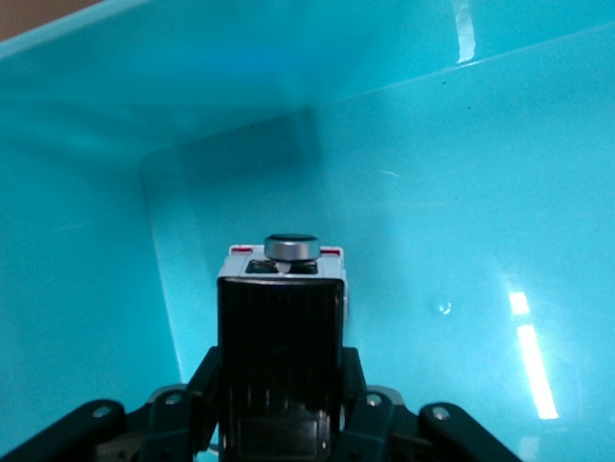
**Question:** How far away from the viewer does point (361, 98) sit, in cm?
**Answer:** About 18.8 centimeters.

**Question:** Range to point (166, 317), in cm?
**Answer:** Its depth is about 21.7 centimeters.

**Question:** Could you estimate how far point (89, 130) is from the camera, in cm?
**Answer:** The depth is 16.8 centimeters.

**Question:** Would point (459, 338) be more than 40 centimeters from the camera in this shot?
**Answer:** Nope

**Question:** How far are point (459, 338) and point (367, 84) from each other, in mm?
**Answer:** roughly 132 millimeters

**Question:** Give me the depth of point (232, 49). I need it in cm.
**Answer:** 12.9 centimeters from the camera.

